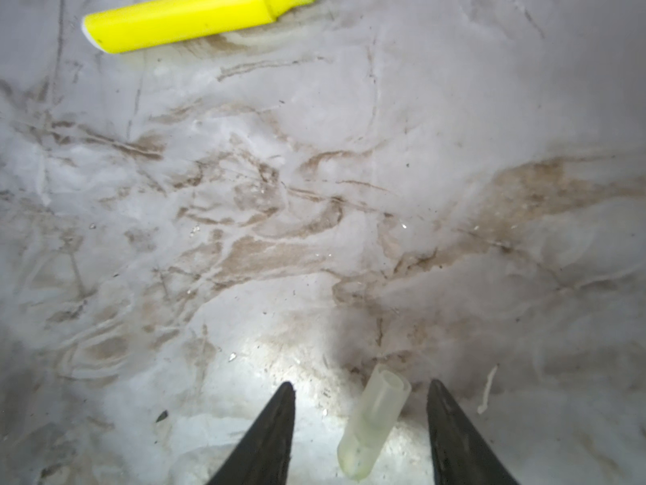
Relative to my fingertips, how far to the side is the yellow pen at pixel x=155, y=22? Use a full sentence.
Compared with the fingertips, the yellow pen at pixel x=155, y=22 sits off to the side by 9 cm to the left.
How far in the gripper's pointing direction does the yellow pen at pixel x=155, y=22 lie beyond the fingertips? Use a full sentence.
To be level with the yellow pen at pixel x=155, y=22, the gripper must still advance 9 cm.
